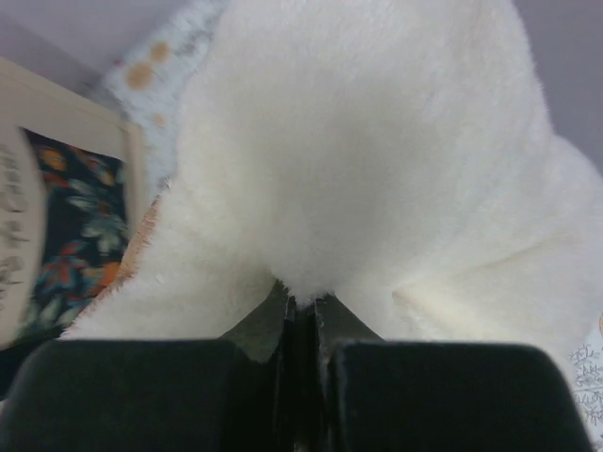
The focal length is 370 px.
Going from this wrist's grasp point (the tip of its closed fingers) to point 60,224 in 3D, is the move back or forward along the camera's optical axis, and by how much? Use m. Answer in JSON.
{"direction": "forward", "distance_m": 0.168}

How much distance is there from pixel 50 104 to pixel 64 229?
0.112 m

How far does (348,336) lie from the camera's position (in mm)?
79

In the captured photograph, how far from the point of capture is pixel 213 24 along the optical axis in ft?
1.484

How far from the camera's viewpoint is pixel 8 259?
0.899 ft

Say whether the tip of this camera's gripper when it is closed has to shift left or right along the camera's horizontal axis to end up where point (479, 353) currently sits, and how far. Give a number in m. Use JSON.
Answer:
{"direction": "right", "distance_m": 0.017}

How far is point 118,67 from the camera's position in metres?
0.474

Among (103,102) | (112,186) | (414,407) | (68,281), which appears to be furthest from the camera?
(103,102)

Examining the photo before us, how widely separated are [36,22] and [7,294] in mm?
283

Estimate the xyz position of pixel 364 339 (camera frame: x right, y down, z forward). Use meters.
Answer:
(0.012, 0.023, 0.076)

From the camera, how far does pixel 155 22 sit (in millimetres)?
460

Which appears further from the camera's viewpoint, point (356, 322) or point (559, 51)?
point (559, 51)

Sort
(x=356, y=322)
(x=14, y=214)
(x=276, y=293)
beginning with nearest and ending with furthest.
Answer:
1. (x=356, y=322)
2. (x=276, y=293)
3. (x=14, y=214)

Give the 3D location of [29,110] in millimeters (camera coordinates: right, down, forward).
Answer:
(-225, -98, 298)

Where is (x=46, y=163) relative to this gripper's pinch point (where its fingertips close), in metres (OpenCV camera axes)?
(-0.214, -0.075, 0.156)

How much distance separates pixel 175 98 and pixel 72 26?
12.6 centimetres

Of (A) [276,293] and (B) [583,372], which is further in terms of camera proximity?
(B) [583,372]

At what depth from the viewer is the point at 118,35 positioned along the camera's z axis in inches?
17.48

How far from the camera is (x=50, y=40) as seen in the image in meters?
0.397

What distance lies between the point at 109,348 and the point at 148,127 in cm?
47.8

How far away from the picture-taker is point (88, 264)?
35.1cm

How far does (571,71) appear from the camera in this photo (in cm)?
30.3

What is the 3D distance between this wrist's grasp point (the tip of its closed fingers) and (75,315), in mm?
290

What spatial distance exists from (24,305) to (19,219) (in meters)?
0.069

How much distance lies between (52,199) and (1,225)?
1.88 inches

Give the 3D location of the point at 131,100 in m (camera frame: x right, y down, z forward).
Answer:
(-0.221, -0.165, 0.465)

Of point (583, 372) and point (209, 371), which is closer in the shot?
point (209, 371)
